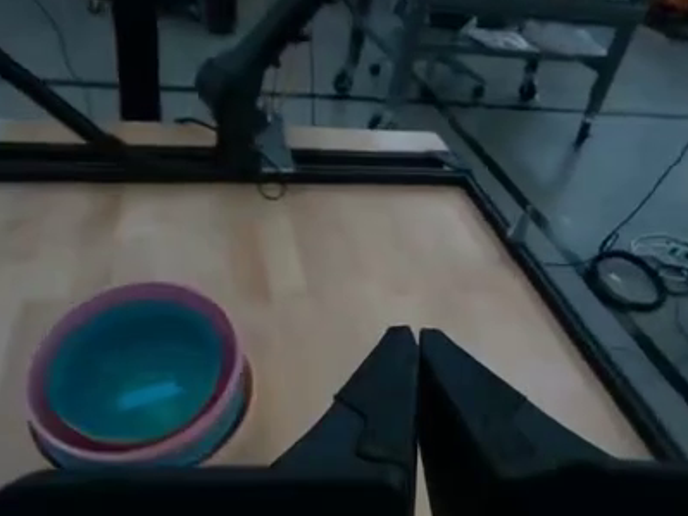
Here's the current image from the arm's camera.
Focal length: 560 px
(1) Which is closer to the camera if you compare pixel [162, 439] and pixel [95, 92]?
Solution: pixel [162, 439]
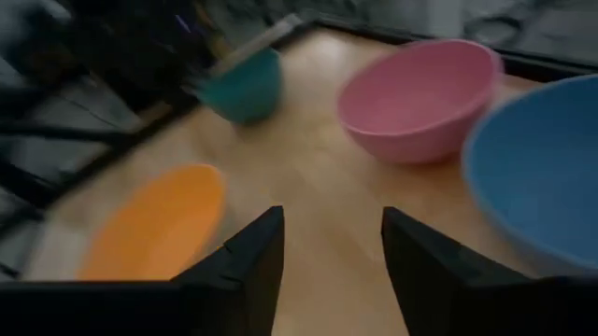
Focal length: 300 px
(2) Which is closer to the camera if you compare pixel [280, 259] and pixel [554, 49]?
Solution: pixel [280, 259]
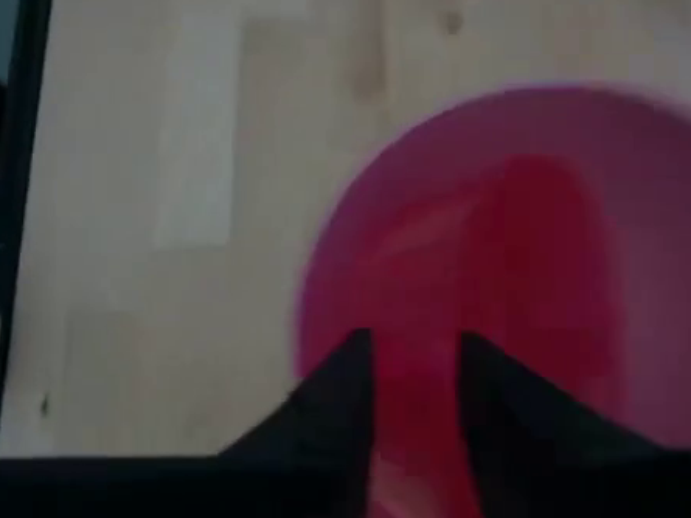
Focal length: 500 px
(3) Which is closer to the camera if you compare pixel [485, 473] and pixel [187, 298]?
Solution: pixel [485, 473]
